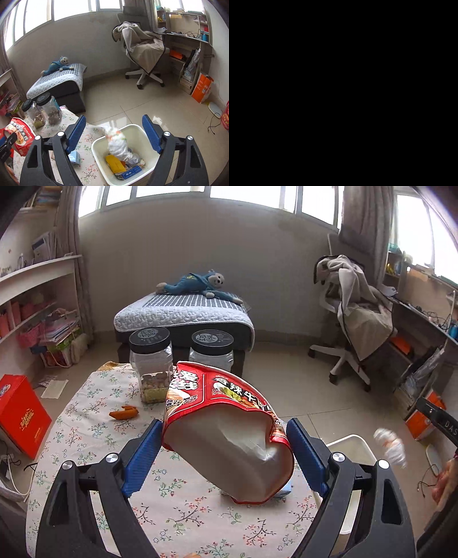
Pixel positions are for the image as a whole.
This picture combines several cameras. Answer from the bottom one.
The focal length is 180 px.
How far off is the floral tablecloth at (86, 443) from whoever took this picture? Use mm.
279

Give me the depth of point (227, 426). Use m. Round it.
0.10

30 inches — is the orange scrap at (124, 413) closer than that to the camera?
Yes.

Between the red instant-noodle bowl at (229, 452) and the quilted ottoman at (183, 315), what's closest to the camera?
red instant-noodle bowl

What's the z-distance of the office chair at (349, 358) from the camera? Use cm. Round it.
105

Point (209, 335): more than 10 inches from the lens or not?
Yes.

